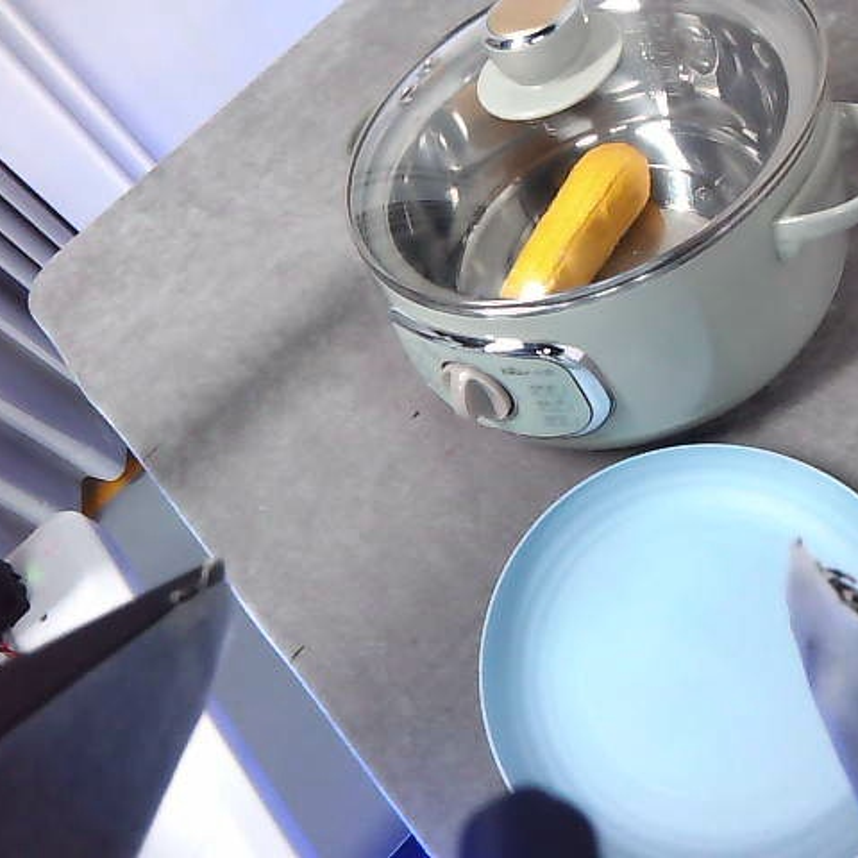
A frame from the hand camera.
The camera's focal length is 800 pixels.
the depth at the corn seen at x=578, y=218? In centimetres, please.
43

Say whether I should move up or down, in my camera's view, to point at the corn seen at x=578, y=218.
up

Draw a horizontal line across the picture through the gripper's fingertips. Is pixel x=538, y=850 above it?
no

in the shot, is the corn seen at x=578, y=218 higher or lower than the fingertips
higher

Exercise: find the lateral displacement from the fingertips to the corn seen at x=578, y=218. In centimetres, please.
right: 3

